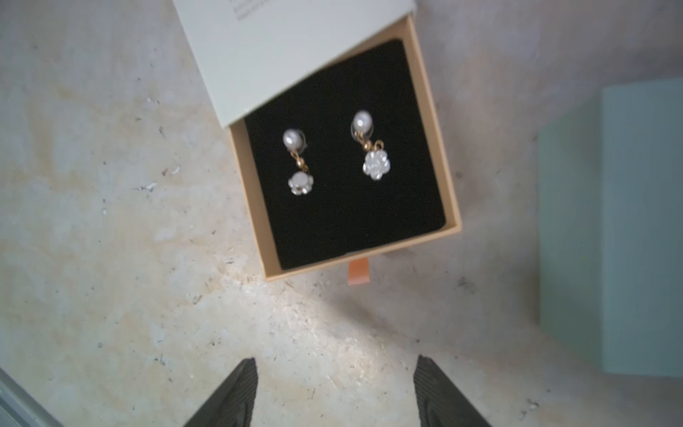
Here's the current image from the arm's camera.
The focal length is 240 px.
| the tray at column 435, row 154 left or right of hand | Right. |
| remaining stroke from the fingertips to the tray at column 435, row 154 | 4.4 cm. |
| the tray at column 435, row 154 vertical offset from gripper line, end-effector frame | Up: 6.7 cm. |
